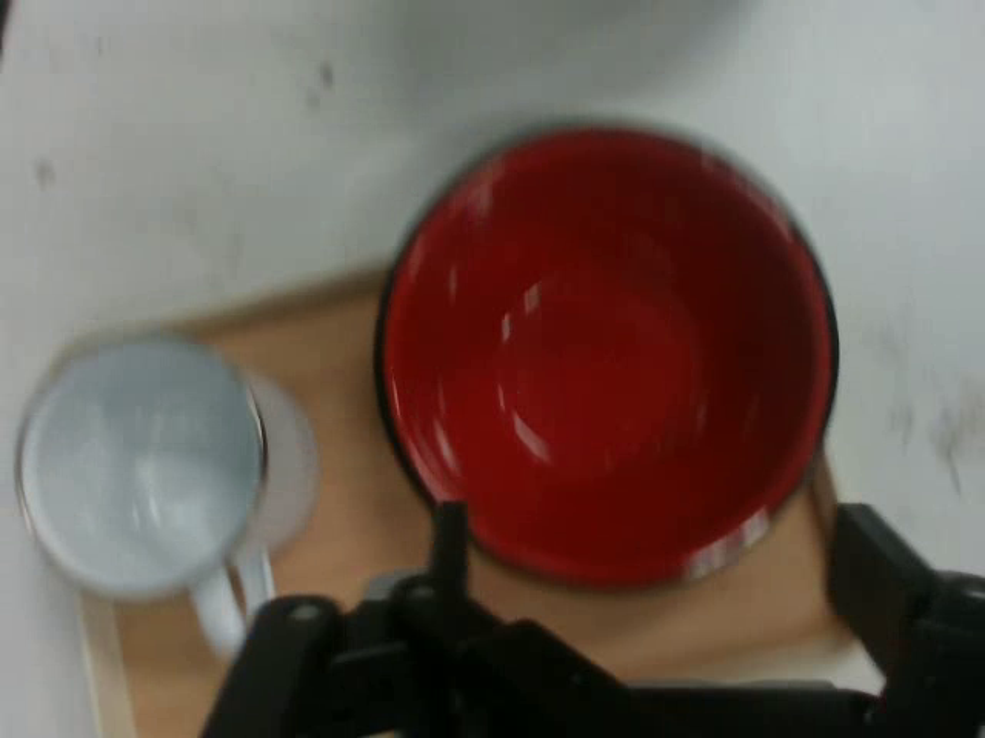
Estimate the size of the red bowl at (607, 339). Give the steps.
Physical size ≈ 15.3 cm
Edge pixels: (386, 296), (827, 415)
Size in pixels = sqrt((827 - 386)^2 + (415 - 296)^2) = 457 px
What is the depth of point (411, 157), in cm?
39.6
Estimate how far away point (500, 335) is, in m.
0.367
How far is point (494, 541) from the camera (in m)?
0.314
